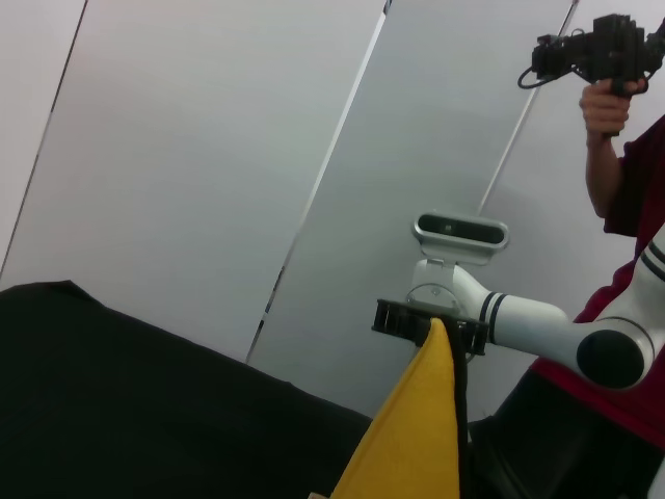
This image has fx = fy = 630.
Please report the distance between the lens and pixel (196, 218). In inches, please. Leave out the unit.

37

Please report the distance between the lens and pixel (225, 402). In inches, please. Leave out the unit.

34

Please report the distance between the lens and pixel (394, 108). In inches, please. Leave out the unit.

40

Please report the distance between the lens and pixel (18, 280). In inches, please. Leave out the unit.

35

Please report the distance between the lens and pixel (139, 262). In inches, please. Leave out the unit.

37

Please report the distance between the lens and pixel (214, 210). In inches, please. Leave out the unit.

37

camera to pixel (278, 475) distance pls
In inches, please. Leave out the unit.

29

